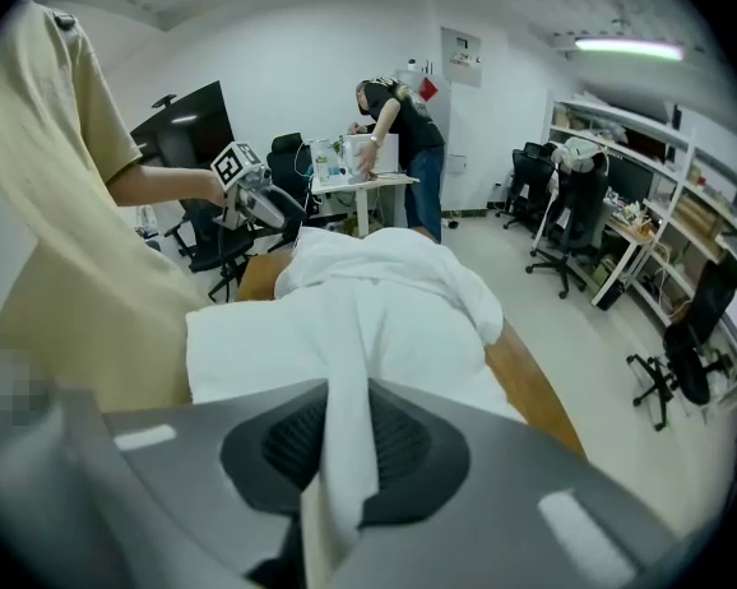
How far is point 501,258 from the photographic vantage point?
1387mm

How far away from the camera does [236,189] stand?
0.806ft

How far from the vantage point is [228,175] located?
235 millimetres

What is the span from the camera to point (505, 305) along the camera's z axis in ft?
3.554

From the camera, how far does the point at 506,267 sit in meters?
1.311

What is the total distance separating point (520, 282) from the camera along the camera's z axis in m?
1.191

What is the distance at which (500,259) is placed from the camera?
1377 mm

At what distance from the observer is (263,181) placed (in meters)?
0.276
